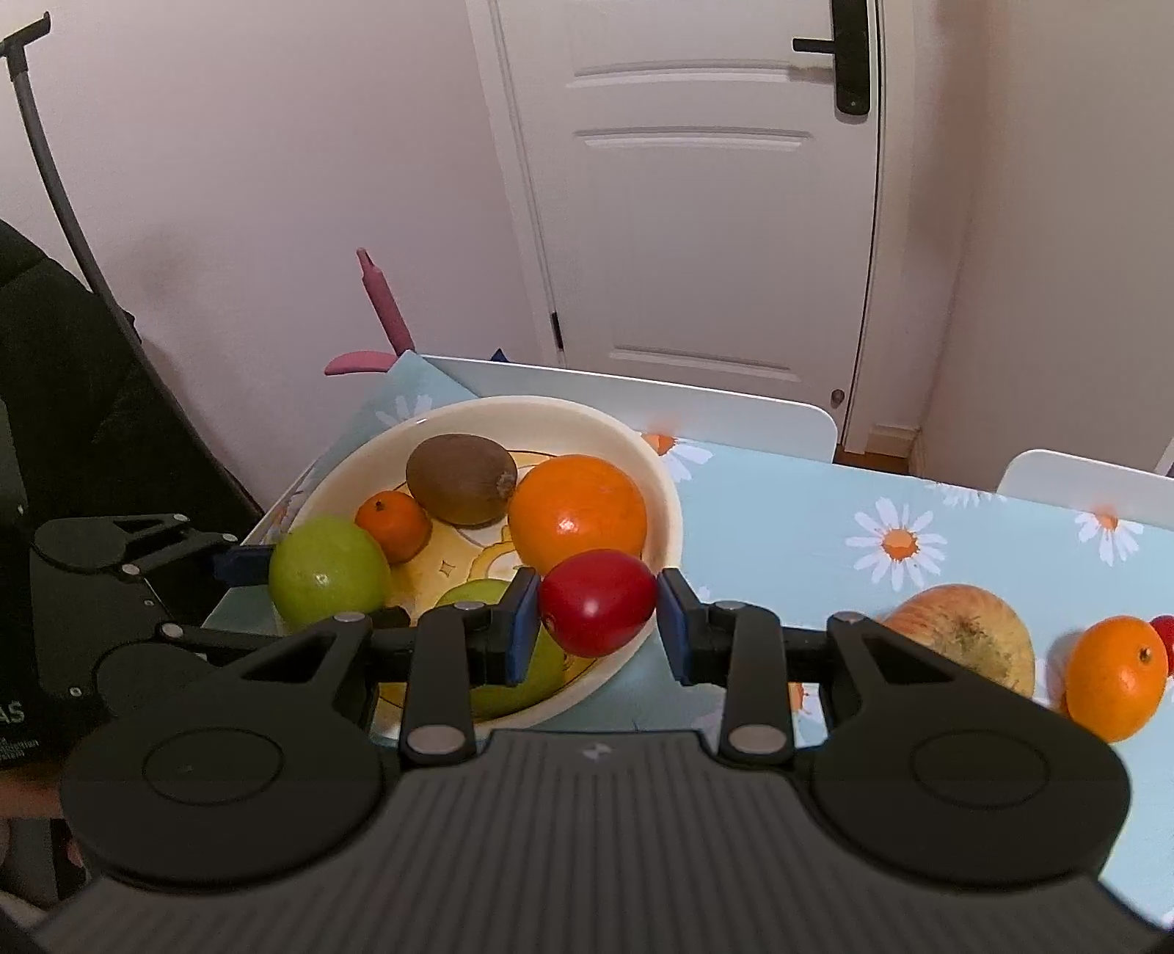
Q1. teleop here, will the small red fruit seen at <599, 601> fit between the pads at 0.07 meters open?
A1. yes

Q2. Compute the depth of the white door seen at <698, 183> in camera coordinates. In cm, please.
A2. 100.9 centimeters

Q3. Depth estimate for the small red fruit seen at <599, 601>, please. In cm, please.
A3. 12.6 centimeters

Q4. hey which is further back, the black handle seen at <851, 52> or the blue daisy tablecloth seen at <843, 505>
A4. the black handle

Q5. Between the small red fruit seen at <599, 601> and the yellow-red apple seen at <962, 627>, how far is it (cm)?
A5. 12.5 centimeters

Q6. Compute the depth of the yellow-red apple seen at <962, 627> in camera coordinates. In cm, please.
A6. 14.6 centimeters

